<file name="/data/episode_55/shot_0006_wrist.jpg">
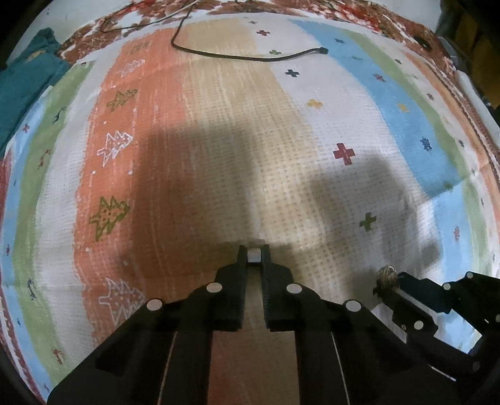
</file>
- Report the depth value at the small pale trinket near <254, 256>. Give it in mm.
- From the lens, the small pale trinket near <254, 256> is about 112 mm away.
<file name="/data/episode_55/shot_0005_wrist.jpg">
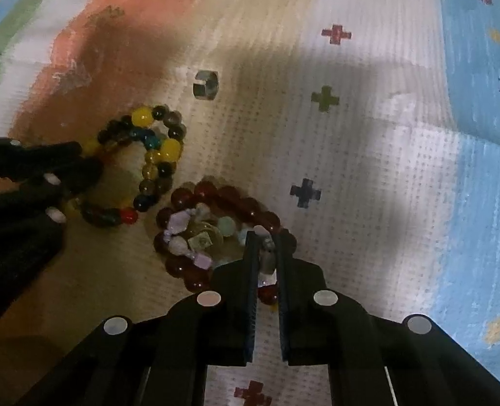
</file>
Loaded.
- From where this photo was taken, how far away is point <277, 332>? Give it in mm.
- The image puts point <277, 332> at a depth of 143 mm.
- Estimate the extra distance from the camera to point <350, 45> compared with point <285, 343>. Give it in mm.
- Point <350, 45> is farther from the camera than point <285, 343> by 98 mm.
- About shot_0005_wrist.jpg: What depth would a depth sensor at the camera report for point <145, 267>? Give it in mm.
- The camera sees point <145, 267> at a depth of 156 mm.
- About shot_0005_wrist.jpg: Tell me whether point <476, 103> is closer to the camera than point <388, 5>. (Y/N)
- Y.
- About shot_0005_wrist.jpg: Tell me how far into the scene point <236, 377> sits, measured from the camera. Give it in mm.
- The range from the camera to point <236, 377> is 139 mm.
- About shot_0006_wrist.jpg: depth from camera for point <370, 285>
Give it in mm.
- The image puts point <370, 285> at a depth of 113 mm.
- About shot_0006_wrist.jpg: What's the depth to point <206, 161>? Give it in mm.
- Point <206, 161> is at a depth of 134 mm.
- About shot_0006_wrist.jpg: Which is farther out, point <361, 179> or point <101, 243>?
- Seen from the camera, of point <361, 179> and point <101, 243> the further one is point <361, 179>.
